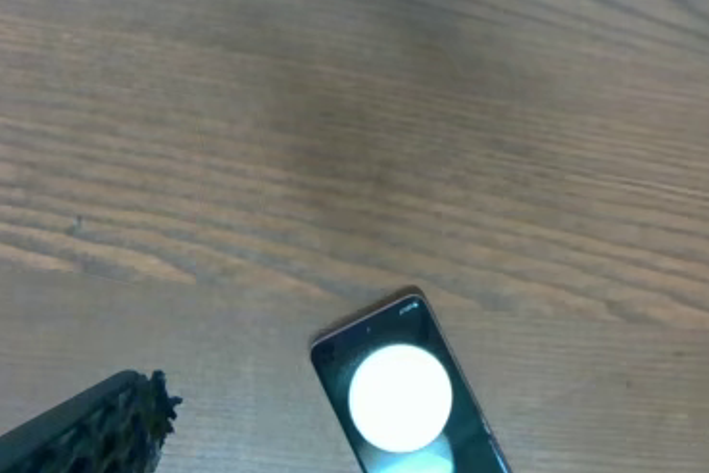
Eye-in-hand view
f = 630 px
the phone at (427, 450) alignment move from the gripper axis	Left: 0.4in and down: 7.9in.
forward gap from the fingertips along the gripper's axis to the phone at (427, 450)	6.6in.
